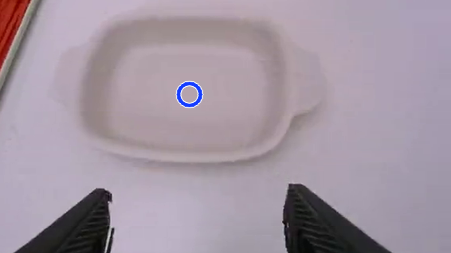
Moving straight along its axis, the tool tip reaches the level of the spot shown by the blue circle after 20.6 cm.
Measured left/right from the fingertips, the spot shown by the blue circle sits 0.9 cm to the left.
